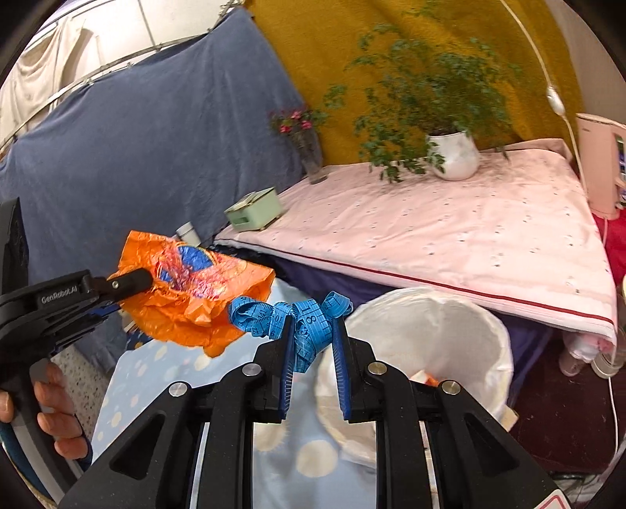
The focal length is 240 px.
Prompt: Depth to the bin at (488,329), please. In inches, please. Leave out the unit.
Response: 9.4

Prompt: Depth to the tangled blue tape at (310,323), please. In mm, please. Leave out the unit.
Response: 122

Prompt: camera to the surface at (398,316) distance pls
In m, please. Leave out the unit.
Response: 0.361

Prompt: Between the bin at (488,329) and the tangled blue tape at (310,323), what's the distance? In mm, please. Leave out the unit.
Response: 254

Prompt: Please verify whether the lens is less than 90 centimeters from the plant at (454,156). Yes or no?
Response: Yes

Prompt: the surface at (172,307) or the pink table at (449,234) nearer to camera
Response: surface at (172,307)

